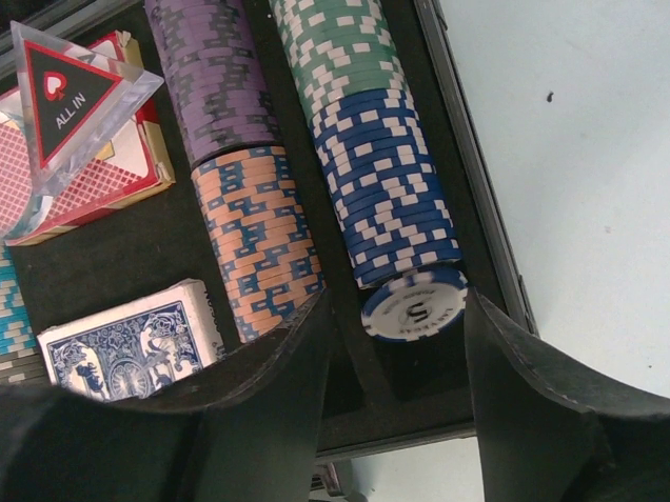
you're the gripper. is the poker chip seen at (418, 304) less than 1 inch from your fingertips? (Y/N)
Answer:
Y
